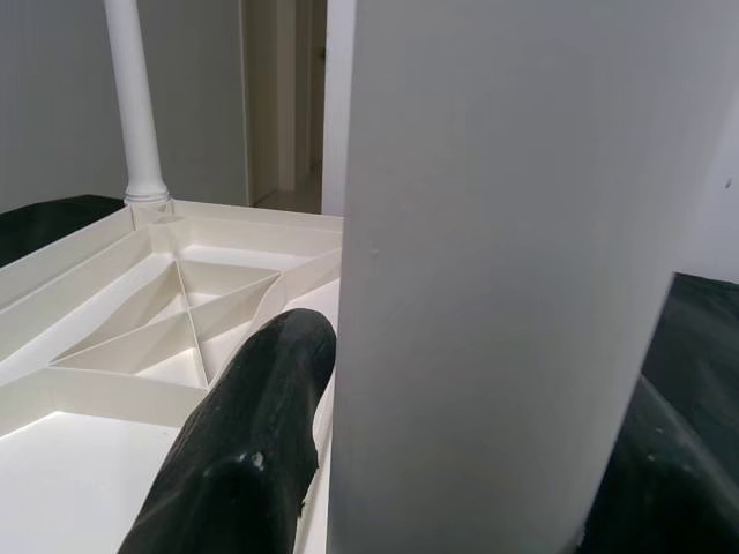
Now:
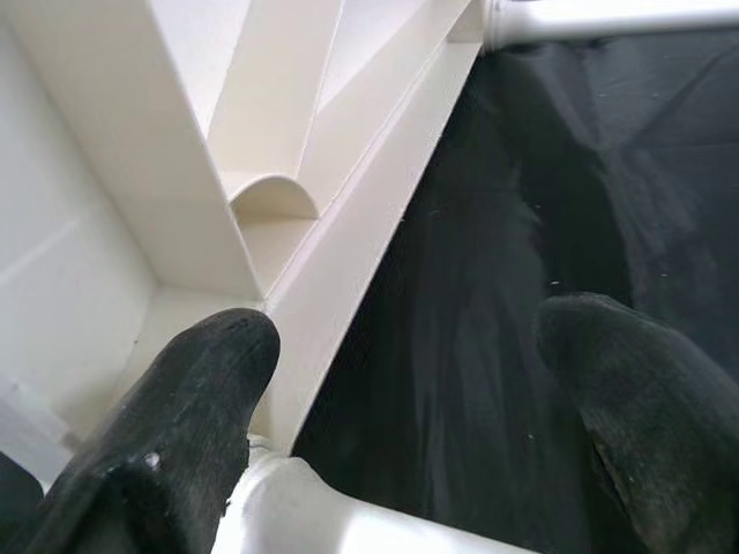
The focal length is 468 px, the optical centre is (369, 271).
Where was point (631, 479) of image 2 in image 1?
on the gripper
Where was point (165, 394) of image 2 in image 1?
on the gripper
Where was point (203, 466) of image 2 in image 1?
on the gripper
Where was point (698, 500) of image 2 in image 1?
on the gripper
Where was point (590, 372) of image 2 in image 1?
on the gripper
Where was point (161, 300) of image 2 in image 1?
out of view
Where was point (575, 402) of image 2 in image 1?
on the gripper
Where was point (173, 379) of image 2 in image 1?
on the gripper
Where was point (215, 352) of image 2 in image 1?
on the gripper
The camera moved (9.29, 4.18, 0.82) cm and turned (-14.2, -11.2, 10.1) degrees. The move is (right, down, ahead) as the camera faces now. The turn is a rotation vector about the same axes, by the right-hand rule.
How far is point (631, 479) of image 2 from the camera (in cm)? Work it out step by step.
Same point in image 1: it moves with the camera, so can't triangulate
Depth by eye: about 7.3 cm
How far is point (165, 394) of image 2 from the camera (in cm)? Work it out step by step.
Same point in image 1: it moves with the camera, so can't triangulate
Depth by eye: about 6.4 cm
